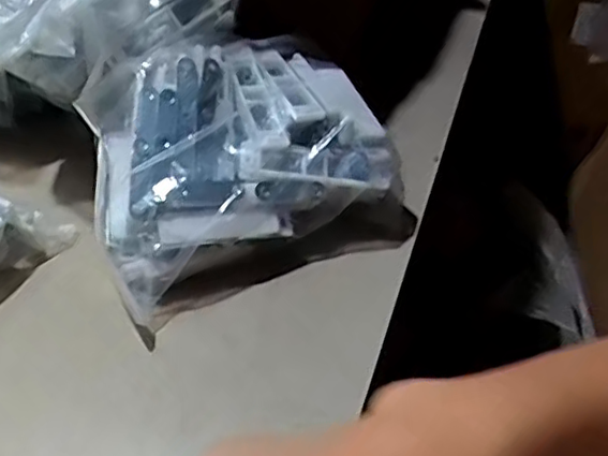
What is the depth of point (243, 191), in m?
0.397
